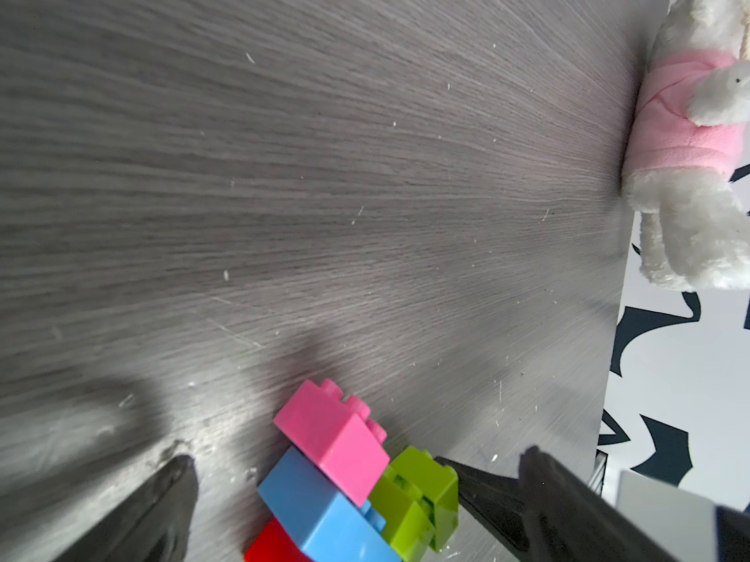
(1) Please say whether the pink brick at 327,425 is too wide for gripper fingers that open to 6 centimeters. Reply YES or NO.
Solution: NO.
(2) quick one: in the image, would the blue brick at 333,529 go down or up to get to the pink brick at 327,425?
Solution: up
